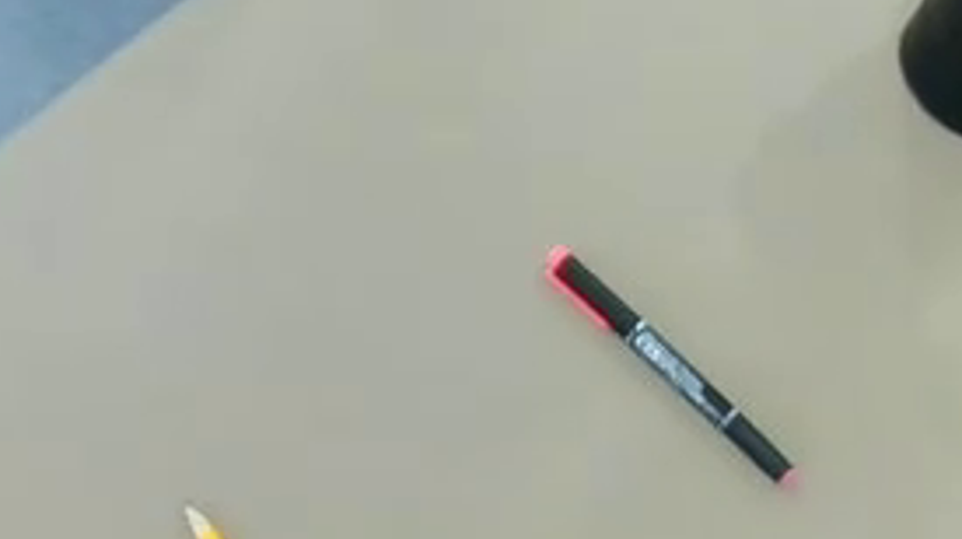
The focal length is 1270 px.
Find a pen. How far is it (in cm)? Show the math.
Location: (568, 274)
Edge pixels: (551, 258), (793, 481)
Size in pixels = √((793 - 551)² + (481 - 258)²) = 329 px
Actual size ≈ 13.6 cm
Depth = focal length × actual size / size in pixels = 1270 × 13.6 / 329 = 52.5 cm
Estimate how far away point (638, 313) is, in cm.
52.4
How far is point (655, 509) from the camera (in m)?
0.495
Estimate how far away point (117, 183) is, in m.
0.566
